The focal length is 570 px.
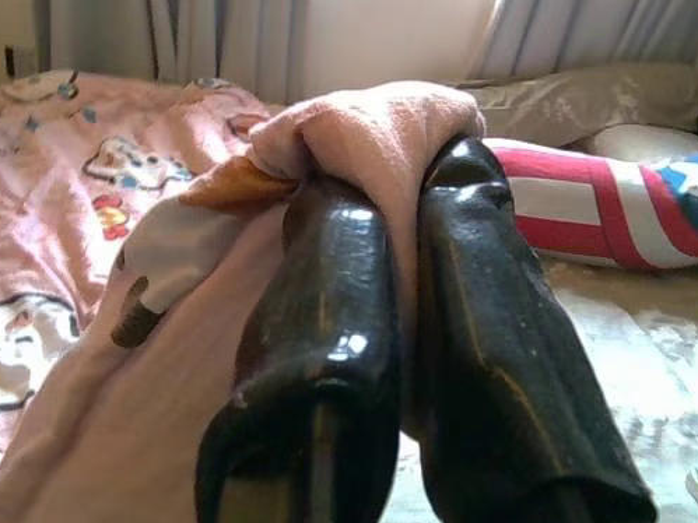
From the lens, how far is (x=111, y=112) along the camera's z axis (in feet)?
4.039

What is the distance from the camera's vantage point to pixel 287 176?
0.305 ft

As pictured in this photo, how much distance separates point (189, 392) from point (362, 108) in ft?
0.205

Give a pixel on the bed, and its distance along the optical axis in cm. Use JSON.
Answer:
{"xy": [651, 347], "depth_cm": 90.4}

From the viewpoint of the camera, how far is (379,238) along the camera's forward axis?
0.215 ft

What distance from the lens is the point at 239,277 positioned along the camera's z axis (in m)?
0.107

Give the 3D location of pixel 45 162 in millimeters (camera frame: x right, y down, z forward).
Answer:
(-517, -168, 960)

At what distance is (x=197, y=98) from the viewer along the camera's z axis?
1317 millimetres

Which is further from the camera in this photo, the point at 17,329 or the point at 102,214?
the point at 102,214

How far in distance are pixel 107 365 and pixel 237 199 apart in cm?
4.5

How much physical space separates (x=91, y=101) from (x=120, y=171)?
351 millimetres

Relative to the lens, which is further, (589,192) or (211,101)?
(211,101)

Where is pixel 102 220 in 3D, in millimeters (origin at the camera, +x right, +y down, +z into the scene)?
(-380, -64, 873)

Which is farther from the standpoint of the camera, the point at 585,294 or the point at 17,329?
the point at 585,294

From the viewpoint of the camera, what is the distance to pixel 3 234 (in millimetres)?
787

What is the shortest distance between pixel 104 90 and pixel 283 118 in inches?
54.99

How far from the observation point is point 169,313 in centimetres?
11.4

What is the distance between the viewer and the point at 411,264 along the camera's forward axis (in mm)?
70
